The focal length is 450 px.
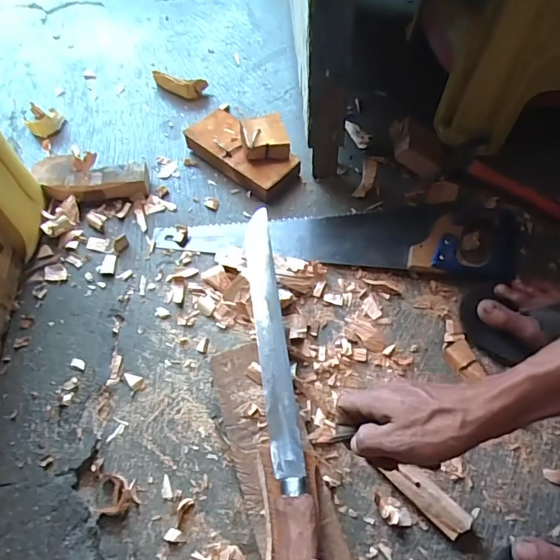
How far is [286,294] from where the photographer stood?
0.577 m

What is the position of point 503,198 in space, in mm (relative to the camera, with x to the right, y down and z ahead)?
(323, -117, 657)

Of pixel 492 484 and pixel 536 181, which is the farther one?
pixel 536 181

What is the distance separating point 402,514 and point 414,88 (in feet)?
2.206

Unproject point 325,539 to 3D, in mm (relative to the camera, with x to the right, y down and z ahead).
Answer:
(44, 251, 439)

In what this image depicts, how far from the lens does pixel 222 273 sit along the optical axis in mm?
600

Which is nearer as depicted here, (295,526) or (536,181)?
(295,526)

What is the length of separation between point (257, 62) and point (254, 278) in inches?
19.06

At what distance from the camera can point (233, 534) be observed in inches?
18.33

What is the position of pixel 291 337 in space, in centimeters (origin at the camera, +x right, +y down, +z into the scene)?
(1.4, 7.1, 55.4)

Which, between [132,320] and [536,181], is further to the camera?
[536,181]

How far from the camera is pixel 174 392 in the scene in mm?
537

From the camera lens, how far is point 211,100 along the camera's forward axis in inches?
30.97

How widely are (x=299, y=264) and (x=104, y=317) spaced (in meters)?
0.263

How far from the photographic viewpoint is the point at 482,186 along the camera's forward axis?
66.5 centimetres

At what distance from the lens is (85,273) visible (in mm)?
615

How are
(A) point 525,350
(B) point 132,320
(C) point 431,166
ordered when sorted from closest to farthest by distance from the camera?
(A) point 525,350, (B) point 132,320, (C) point 431,166

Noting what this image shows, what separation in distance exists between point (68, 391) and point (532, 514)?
526 mm

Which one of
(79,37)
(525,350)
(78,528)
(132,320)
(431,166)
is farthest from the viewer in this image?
(79,37)

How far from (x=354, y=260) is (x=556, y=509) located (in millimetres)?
352

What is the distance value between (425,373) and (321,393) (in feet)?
0.419

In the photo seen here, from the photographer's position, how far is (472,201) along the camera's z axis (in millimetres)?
663

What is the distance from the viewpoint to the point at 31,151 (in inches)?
28.82
